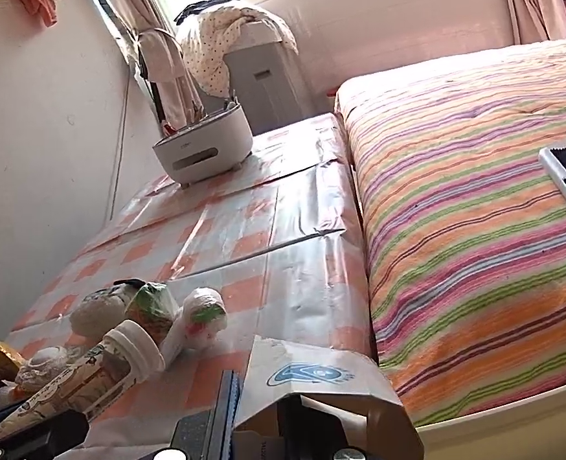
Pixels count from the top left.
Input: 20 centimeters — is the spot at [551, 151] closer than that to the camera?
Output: no
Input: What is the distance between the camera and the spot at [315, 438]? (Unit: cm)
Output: It's roughly 8.1 centimeters from the lens.
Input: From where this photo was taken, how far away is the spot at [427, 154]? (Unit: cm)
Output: 52.7 centimeters, roughly.
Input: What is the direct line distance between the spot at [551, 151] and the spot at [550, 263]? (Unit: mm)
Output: They're about 167 millimeters apart.
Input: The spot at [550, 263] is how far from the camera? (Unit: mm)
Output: I'd estimate 254 millimeters.
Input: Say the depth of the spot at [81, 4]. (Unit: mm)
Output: 1318 millimeters, roughly.
